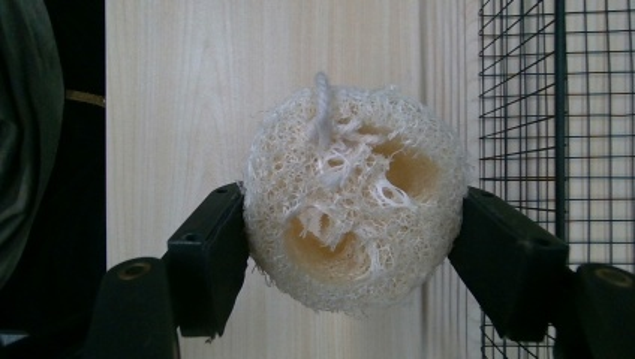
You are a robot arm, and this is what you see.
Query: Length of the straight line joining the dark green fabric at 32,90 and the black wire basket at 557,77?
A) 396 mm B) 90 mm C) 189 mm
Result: A) 396 mm
